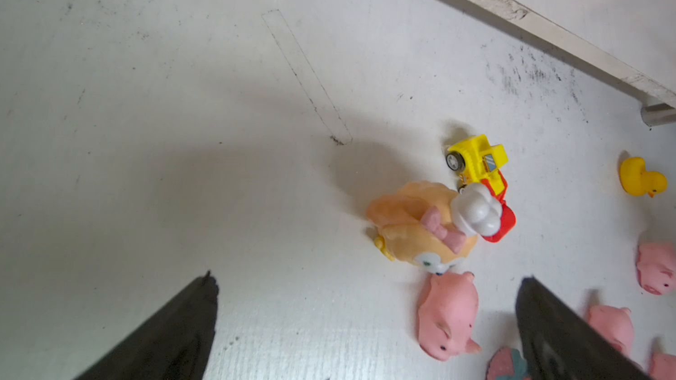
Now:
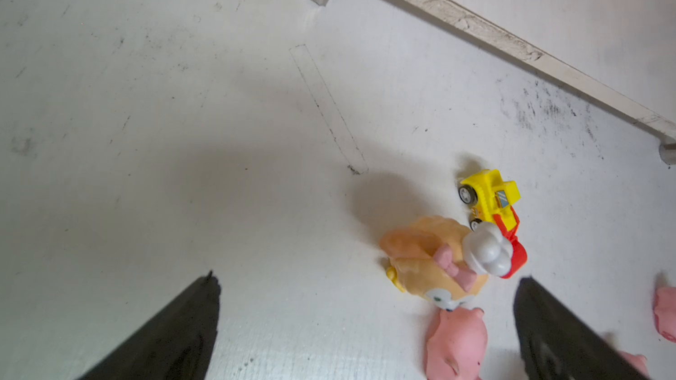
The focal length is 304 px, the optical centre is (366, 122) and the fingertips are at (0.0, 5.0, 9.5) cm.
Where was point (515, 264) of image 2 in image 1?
[504, 227]
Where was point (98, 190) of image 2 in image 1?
[54, 171]
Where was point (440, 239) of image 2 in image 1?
[427, 202]
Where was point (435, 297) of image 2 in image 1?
[424, 262]
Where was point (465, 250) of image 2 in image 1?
[453, 212]
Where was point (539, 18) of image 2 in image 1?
out of view
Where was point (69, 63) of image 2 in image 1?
[8, 31]
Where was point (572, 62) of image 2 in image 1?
[557, 20]
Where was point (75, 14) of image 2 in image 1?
out of view
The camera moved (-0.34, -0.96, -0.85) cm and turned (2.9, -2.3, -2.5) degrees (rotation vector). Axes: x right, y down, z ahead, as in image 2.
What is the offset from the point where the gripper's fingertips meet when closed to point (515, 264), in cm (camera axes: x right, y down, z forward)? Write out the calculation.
Same point in image 1: (504, 227)
Lens distortion: small, but non-square pixels can throw off triangulation
Depth by eye ≈ 21.7 cm
Right of the camera ≈ 10.6 cm
Down from the camera ≈ 9.6 cm
From the fingertips = (right, down, depth) - fingertips = (10.6, 9.6, 21.7) - (0.0, 5.0, 9.5) = (10.6, 4.6, 12.2) cm
Between the fingers? no
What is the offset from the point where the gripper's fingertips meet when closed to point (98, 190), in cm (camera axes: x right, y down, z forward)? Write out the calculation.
Same point in image 1: (54, 171)
Lens distortion: small
Without the rotation = (54, 171) rotated by (-2.9, 2.3, 2.5) degrees = (74, 172)
Shift in x = 74 - 98 = -24 px
Pixels from centre = 74 - 366 = -292 px
Depth = (focal length × move right - pixels from centre × move ahead) / shift = (304 × (-0.34) - (-292) × (-0.85)) / (-24) = (-103.36 - 248.2) / (-24) = -351.56 / (-24) = 14.6 cm
Right of the camera ≈ -13.0 cm
Down from the camera ≈ 3.1 cm
From the fingertips = (right, down, depth) - fingertips = (-13.0, 3.1, 14.6) - (0.0, 5.0, 9.5) = (-13.0, -1.9, 5.1) cm
Between the fingers? no
